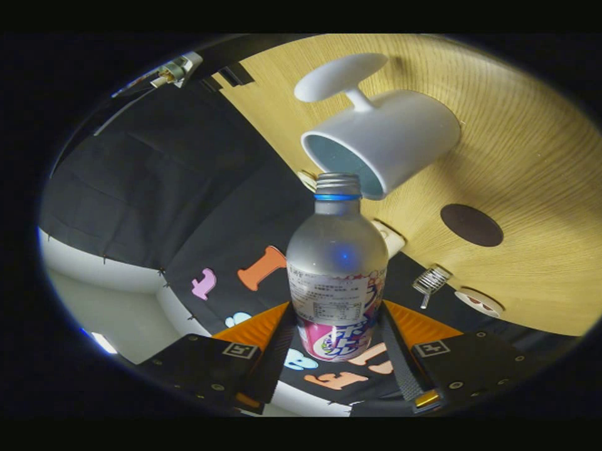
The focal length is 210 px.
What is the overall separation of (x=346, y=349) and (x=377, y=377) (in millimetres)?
807

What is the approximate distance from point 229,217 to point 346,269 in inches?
32.41

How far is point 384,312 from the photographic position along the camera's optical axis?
4.42 inches

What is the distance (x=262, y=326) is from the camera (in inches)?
4.12

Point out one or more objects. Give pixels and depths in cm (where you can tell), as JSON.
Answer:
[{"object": "white cup", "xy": [384, 141]}, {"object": "round dark brown coaster", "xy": [471, 225], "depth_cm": 16.6}, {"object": "frosted bottle", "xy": [338, 264], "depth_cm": 9.8}, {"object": "wooden table", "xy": [538, 156]}]

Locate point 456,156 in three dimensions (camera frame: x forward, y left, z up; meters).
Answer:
(0.115, -0.115, 0.064)

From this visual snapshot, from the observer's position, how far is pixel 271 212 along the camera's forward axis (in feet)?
2.629

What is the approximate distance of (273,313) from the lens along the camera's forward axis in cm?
12.1

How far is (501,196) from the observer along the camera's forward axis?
0.100m

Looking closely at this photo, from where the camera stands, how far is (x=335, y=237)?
0.335 ft

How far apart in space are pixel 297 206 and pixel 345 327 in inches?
27.38

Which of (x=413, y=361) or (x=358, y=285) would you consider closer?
(x=413, y=361)

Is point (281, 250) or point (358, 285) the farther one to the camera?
point (281, 250)

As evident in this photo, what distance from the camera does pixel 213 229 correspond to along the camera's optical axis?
0.855 meters

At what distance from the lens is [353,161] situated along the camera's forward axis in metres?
0.128

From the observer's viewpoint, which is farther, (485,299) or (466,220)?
(485,299)

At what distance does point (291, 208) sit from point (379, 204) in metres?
0.472

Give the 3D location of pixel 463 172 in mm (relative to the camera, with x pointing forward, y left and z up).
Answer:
(123, -128, 52)
